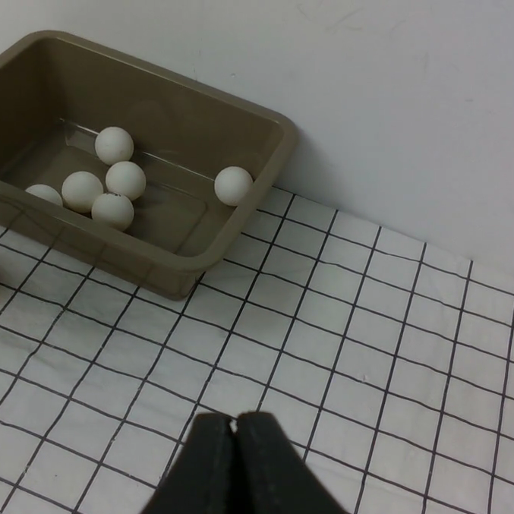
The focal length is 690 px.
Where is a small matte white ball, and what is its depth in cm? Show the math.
Position in the image: (114, 141)
Edges: (96, 150), (132, 140)
Size in the image = sqrt((132 - 96)^2 + (150 - 140)^2) = 37 px
Real size: about 3.9 cm
Depth = focal length * real size / size in the image = 690 * 3.9 / 37 = 72.7 cm
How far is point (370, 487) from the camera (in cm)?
53.5
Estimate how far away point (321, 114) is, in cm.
65.4
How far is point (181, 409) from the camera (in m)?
0.56
